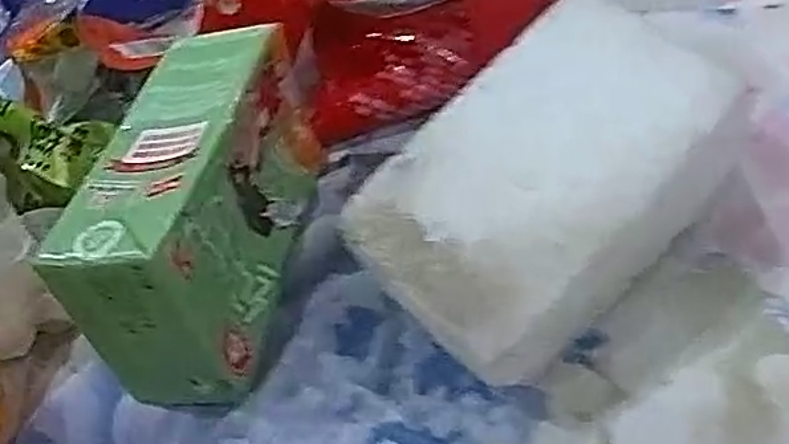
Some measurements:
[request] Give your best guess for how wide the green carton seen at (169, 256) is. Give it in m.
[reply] It's about 0.049 m across.
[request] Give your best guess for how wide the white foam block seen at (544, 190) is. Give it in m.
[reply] It's about 0.052 m across.
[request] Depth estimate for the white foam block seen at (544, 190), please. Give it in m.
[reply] Roughly 0.150 m.
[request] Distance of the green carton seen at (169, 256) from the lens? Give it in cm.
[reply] 15.2 cm, roughly.
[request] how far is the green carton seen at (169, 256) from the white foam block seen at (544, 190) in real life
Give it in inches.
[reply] 2.8 in
